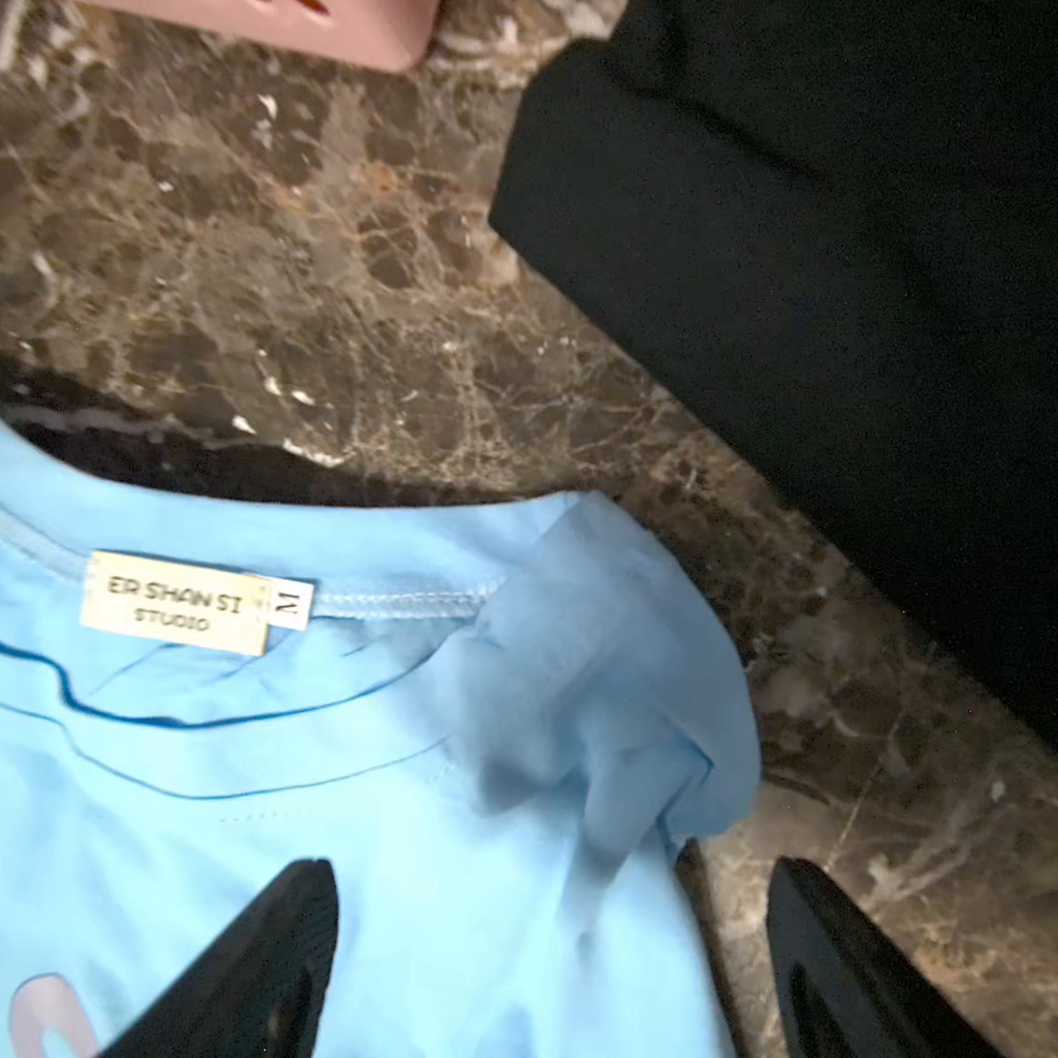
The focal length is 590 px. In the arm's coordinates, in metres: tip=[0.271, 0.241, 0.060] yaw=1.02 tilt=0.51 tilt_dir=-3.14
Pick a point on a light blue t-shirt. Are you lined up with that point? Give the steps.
Light blue t-shirt: pixel (495, 733)
Spot straight below the gripper: (585, 797)
Error right in the picture: about -0.018 m
Error up in the picture: about 0.012 m
Picture right, in the arm's axes = (cos(yaw), sin(yaw)) = (cos(1.02), sin(1.02)) = (0.523, 0.852)
Picture up, in the arm's axes = (-sin(yaw), cos(yaw)) = (-0.852, 0.523)
Move = error right * picture right + error up * picture up = -0.018 * (0.523, 0.852) + 0.012 * (-0.852, 0.523) = (-0.020, -0.009) m
Goal = tip + move = (0.271, 0.241) + (-0.020, -0.009) = (0.251, 0.232) m
Length of the move = sqrt((-0.020)^2 + (-0.009)^2) = 0.022 m
Lined up (within 0.02 m)? 0.022 >= 0.02, so no
